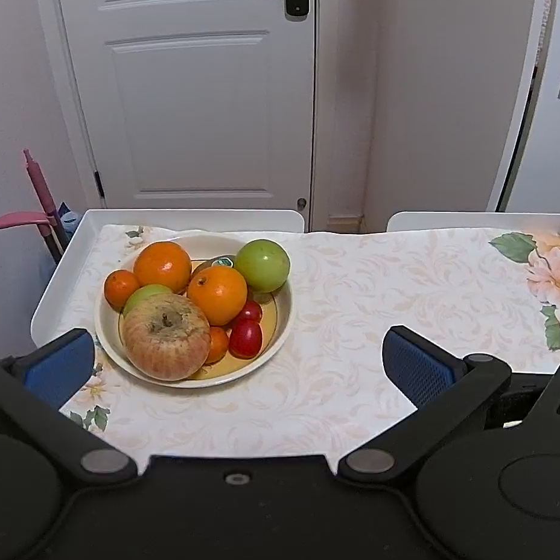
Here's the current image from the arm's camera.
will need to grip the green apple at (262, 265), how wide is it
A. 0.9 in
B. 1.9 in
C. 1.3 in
B
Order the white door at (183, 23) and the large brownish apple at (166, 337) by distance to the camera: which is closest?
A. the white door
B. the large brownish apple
B
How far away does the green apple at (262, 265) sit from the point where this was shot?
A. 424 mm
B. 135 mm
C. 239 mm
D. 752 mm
A
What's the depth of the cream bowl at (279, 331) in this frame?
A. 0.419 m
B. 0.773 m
A
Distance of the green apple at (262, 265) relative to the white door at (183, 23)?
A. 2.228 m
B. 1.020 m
B
